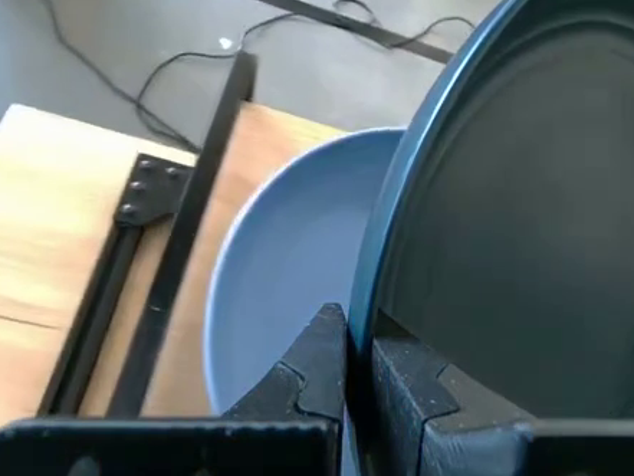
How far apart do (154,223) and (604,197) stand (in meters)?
0.295

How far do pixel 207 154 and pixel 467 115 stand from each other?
0.121 m

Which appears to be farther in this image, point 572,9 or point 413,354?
point 572,9

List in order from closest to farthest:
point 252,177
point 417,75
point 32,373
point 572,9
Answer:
point 572,9 → point 252,177 → point 32,373 → point 417,75

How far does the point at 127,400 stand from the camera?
0.156 m

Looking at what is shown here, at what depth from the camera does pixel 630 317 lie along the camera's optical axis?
16.2 centimetres

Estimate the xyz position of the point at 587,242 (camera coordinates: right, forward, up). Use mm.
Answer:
(85, 147, -1)

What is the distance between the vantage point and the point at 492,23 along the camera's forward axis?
3.83 inches

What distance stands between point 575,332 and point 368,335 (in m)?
0.100

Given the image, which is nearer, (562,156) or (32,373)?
(562,156)

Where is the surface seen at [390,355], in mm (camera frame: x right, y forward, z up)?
(12, 77, -20)

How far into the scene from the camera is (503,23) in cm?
9.9

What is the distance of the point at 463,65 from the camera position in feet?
0.309

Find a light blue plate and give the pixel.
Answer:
(281, 258)

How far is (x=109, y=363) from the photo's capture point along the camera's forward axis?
1.037 ft

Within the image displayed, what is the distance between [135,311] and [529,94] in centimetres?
29.4

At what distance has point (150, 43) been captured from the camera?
1529 mm

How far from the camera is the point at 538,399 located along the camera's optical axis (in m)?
0.150
